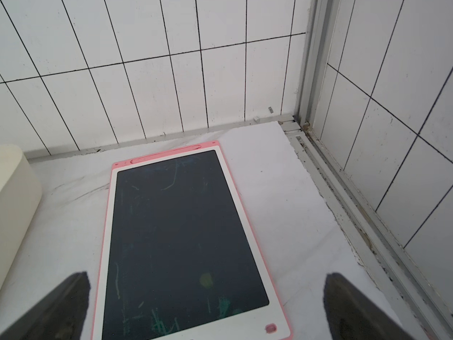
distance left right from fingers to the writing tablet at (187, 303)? left by 2.0 cm
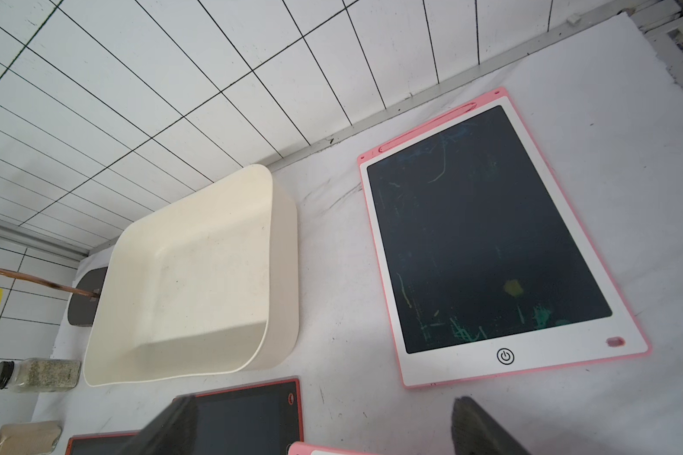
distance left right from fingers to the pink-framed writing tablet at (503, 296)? right by 16.7 cm
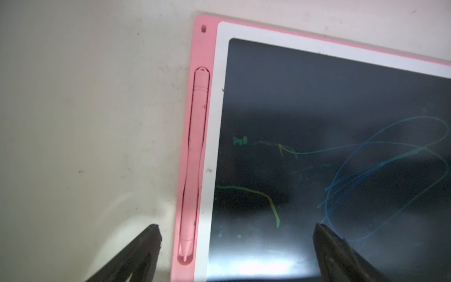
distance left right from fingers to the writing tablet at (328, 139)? right by 6.6 cm
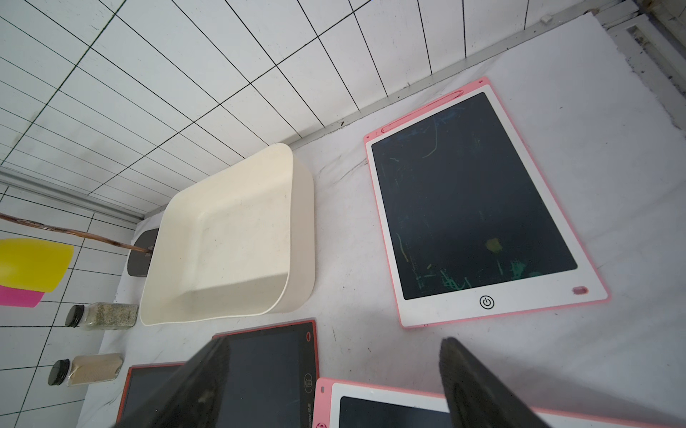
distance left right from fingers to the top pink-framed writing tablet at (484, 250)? right by 16.8 cm
